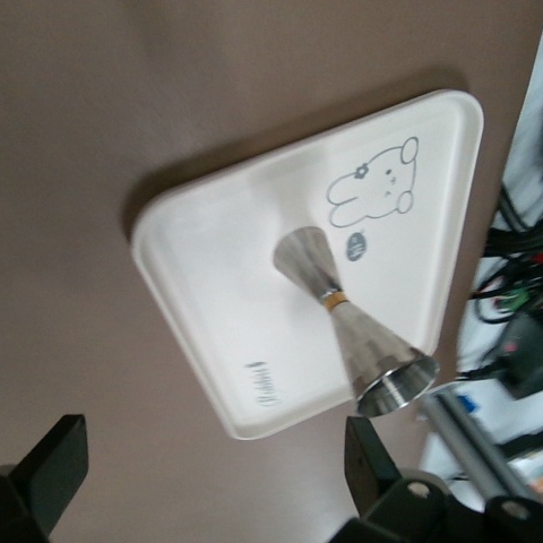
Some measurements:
tip-to-shiny metal cone at 389,372 offset: Right 8.1 centimeters, up 1.2 centimeters, forward 4.7 centimeters.
